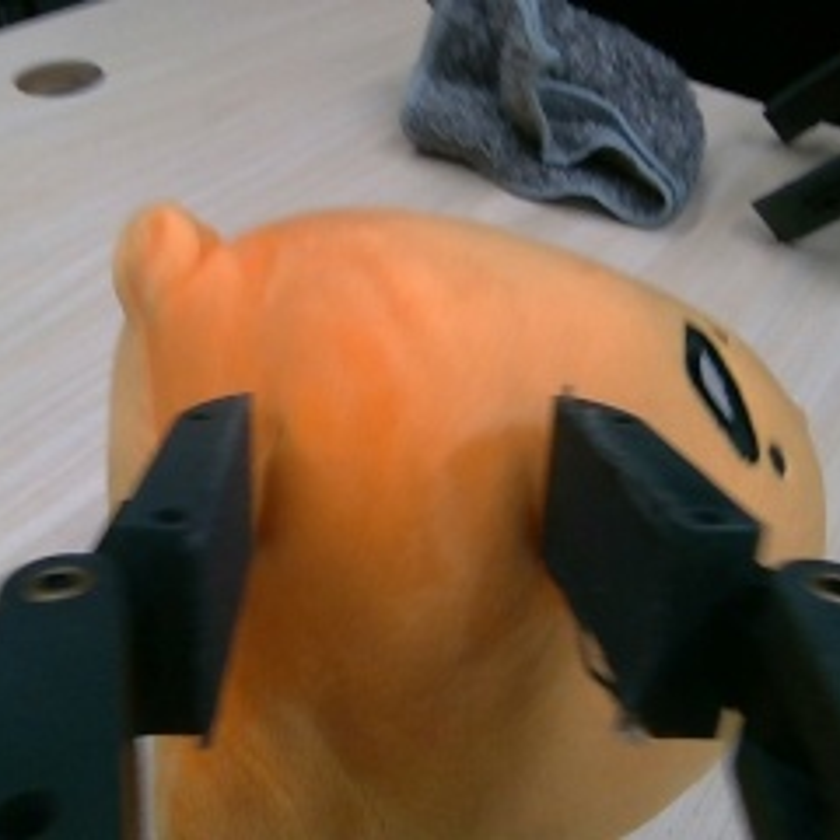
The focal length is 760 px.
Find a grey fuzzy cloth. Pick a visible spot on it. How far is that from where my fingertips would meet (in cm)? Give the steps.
Where the fingertips would meet: at (370, 387), depth ≈ 10.8 cm
Grey fuzzy cloth: at (551, 99), depth ≈ 33.6 cm
Ahead = object depth - fingertip depth = 33.6 - 10.8 = 22.8 cm
Right of the fingertips ≈ 9.0 cm
Down from the fingertips ≈ -13.8 cm
Distance = √(ahead² + right² + down²) = √(22.8² + 9.0² + (-13.8)²) = 28.1 cm
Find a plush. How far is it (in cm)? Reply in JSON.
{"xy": [404, 327], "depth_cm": 12.1}
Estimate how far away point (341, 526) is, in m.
0.11
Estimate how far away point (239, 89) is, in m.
0.43
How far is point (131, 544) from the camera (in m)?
0.07
